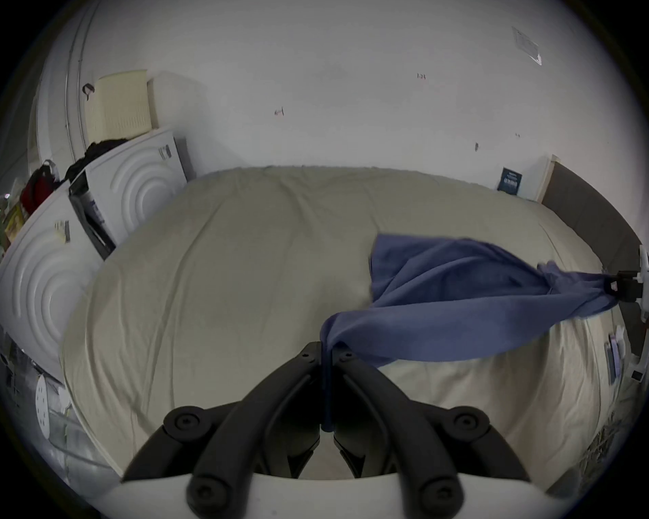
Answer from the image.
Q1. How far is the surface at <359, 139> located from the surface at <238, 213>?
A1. 65.9 centimetres

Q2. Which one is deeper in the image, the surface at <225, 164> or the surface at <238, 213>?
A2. The surface at <225, 164>

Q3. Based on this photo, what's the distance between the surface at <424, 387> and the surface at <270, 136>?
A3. 107.1 centimetres

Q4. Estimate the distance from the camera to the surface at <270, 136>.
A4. 81.8 centimetres

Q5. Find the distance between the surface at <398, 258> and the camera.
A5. 32.2 centimetres

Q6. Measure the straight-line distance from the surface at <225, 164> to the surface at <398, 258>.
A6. 107.9 centimetres

